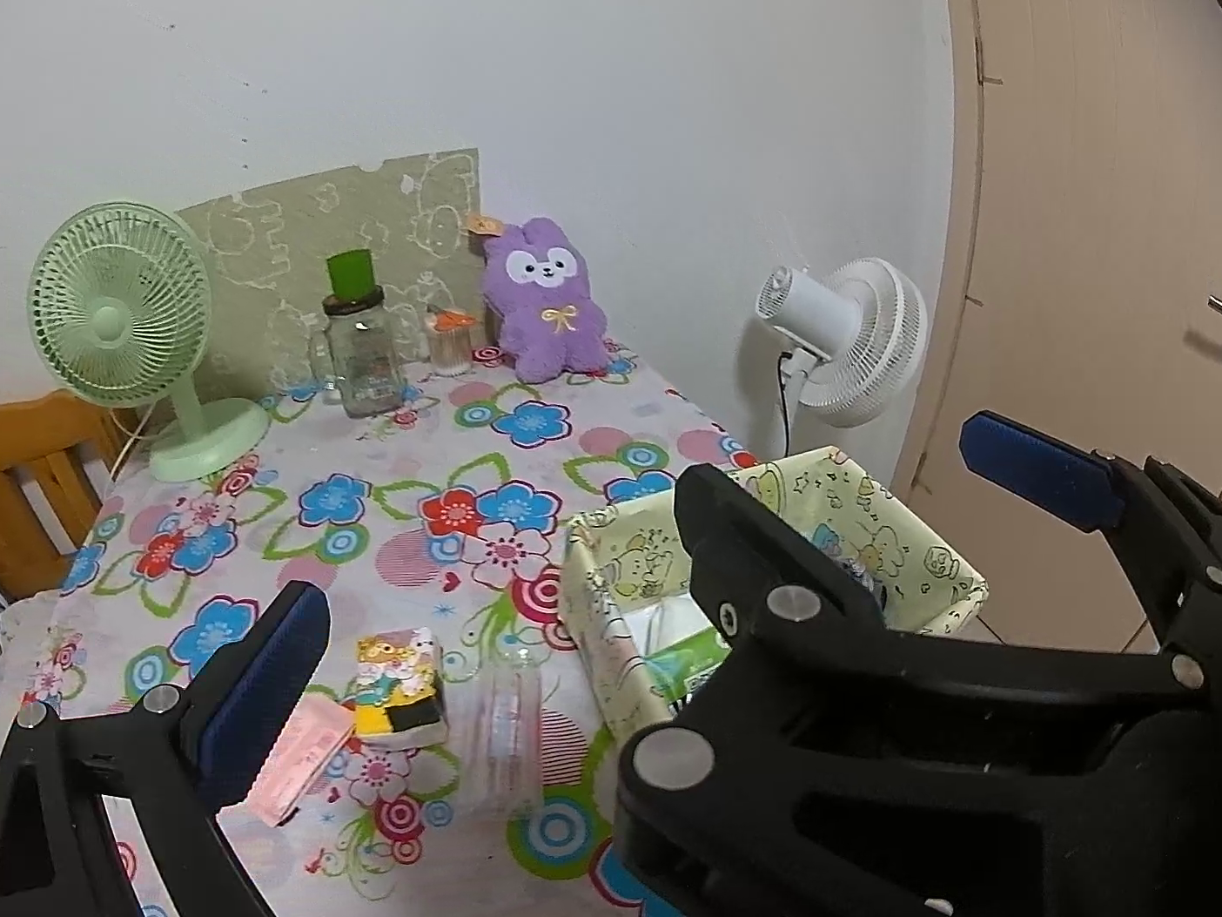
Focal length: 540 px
Looking at the picture, what's the actual width of the purple plush bunny?
118mm
Give me the range from the camera to the purple plush bunny.
636mm
Compare the green cap with the green desk fan: which one is closer to the camera?
the green desk fan
